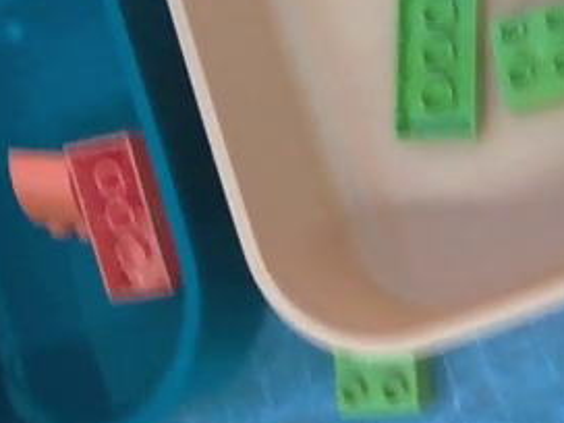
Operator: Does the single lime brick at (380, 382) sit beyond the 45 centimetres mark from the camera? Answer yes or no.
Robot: No
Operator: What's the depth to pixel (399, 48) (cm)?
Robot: 30.3 centimetres
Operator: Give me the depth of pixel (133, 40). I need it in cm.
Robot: 30.4 centimetres
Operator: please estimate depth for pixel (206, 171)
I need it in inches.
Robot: 12.4 inches
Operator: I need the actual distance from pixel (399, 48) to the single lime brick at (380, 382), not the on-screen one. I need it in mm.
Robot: 124 millimetres
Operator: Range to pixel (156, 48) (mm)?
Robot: 319 millimetres
